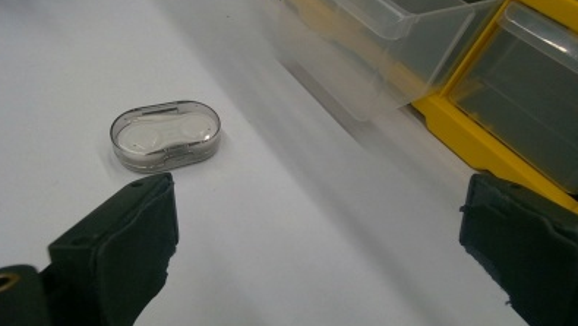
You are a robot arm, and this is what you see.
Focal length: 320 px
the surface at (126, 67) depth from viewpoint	25 centimeters
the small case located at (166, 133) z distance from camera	20 centimeters
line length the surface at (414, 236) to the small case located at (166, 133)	17 centimeters
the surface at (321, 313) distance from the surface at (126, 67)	23 centimeters
